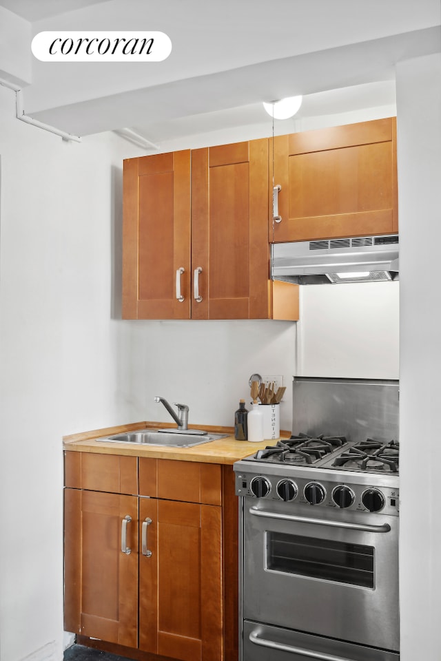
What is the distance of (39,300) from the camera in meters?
2.60

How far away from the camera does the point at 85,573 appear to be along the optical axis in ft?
8.95

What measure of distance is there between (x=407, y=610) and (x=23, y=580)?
5.14 feet

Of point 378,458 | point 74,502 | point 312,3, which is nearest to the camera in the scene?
point 312,3

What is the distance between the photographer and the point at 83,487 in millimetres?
2752

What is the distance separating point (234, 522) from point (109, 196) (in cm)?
187

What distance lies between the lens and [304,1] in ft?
6.33

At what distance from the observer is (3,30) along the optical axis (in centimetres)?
229

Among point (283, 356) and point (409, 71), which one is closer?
point (409, 71)

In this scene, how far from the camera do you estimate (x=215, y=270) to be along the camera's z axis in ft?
9.29

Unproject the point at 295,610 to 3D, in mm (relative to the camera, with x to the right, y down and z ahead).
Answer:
(289, 1071, 2242)

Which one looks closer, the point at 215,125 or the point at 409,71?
the point at 409,71

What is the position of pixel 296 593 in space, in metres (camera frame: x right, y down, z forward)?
(0.29, 1.01, 2.24)

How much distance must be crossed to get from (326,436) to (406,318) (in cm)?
111

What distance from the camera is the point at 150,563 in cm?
258

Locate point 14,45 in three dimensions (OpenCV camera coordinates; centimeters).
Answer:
(-82, -114, 235)

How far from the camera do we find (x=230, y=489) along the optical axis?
244 centimetres

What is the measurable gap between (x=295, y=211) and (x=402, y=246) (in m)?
0.76

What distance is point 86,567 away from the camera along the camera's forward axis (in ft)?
8.94

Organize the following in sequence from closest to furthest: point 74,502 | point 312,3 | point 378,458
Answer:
point 312,3
point 378,458
point 74,502

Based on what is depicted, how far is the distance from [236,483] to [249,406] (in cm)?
79

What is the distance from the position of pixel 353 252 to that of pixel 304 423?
93 centimetres

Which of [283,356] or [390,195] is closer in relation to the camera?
[390,195]
